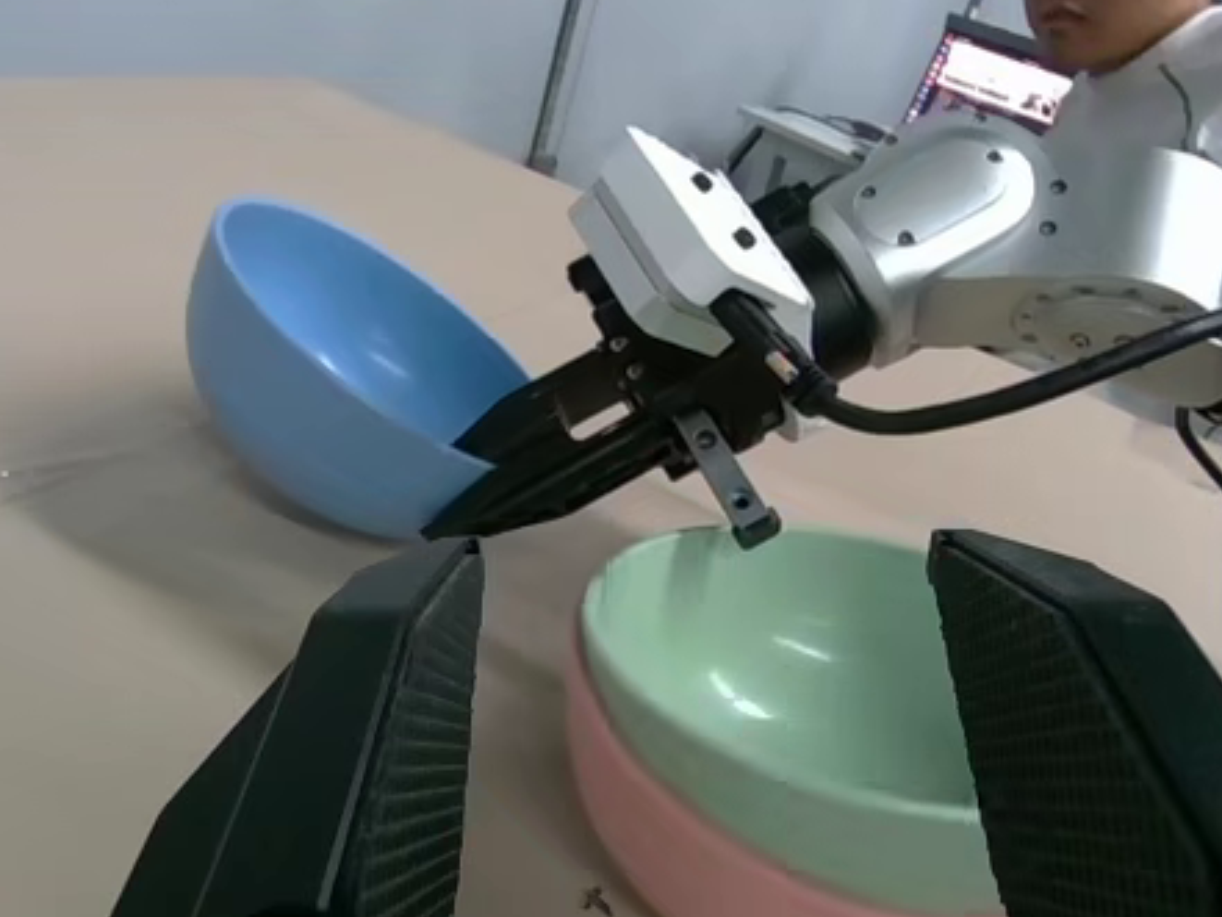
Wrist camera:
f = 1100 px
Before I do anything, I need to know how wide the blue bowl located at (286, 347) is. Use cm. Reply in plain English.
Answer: To grasp the blue bowl located at (286, 347), the gripper must open about 9.9 centimetres.
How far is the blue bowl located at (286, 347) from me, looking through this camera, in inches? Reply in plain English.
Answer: The blue bowl located at (286, 347) lies at roughly 11.4 inches from the camera.
